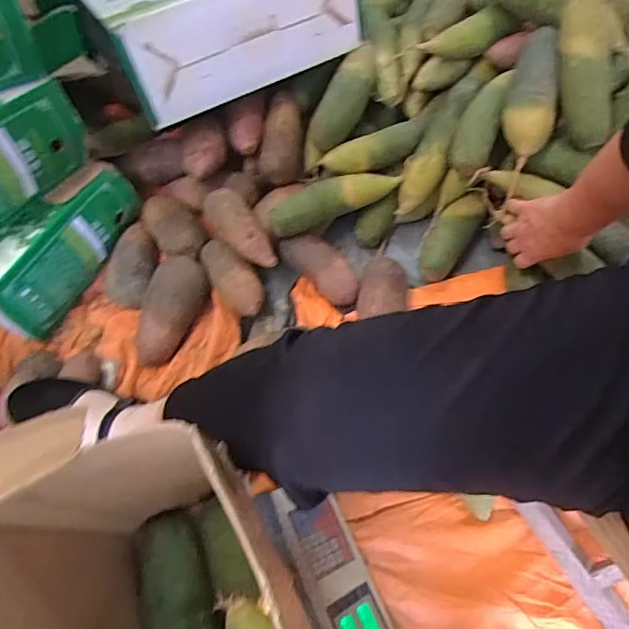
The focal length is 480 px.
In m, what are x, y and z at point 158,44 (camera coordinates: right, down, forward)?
(-0.199, -0.345, 0.609)

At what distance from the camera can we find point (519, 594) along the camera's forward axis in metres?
0.558

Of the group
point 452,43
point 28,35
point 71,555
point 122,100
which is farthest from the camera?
point 122,100

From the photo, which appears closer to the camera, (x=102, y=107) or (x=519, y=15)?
(x=519, y=15)

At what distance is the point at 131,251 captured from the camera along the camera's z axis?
71.9cm

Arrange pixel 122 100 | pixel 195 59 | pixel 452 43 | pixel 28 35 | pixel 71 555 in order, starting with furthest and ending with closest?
pixel 122 100, pixel 452 43, pixel 195 59, pixel 28 35, pixel 71 555

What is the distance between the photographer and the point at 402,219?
0.777m

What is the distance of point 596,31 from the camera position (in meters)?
0.611

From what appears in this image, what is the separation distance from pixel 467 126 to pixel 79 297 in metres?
0.640

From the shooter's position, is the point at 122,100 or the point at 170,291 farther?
the point at 122,100

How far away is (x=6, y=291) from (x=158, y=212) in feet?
0.792

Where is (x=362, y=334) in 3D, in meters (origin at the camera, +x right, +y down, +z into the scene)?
(0.031, 0.013, 0.307)

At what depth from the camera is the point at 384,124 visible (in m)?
0.763

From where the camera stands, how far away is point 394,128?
0.743m

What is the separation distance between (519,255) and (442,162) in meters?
0.187

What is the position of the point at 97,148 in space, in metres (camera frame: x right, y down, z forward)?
(-0.353, -0.270, 0.774)

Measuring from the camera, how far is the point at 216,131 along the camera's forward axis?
2.353 feet

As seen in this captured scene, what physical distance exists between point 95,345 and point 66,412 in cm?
40.0

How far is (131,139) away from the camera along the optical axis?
33.73 inches

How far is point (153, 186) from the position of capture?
2.751 ft

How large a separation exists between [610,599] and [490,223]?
0.492 meters

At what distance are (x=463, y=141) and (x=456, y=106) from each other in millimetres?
96
